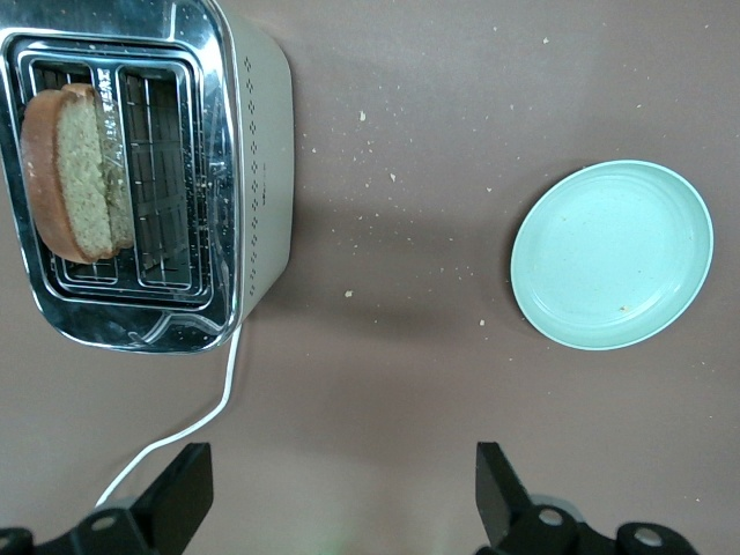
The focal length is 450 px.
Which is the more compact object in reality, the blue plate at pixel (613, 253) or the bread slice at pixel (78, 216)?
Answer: bread slice
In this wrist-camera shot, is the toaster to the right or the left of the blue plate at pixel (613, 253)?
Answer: left
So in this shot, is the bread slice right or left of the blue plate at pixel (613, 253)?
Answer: left
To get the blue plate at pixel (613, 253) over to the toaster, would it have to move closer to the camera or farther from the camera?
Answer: closer
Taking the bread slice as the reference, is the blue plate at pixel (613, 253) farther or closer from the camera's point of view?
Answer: farther
